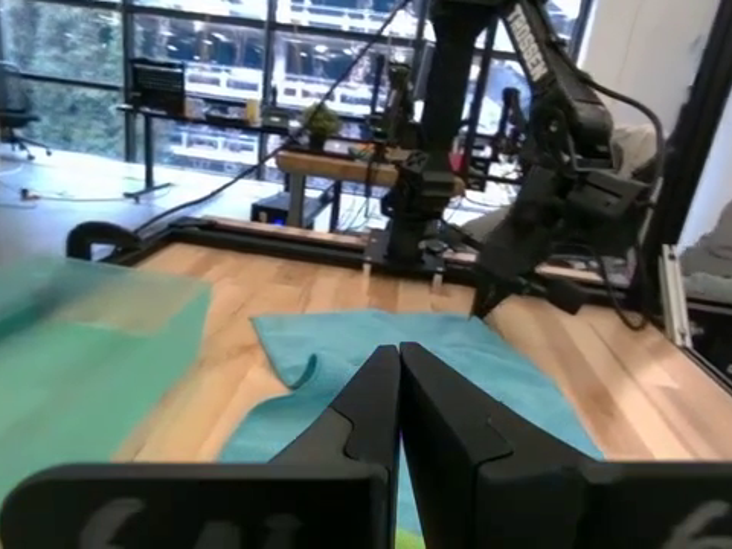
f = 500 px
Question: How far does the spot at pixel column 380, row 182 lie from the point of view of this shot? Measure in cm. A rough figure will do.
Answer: 224 cm.

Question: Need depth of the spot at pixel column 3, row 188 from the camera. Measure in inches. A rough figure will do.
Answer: 167 in.

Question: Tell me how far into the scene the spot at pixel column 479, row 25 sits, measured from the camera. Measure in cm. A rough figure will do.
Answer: 63 cm.

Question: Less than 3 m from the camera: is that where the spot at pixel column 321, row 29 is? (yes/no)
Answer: No.

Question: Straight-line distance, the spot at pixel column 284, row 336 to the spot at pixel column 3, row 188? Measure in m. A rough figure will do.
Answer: 4.93 m.

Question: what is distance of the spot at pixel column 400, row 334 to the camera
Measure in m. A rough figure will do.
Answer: 0.55 m.

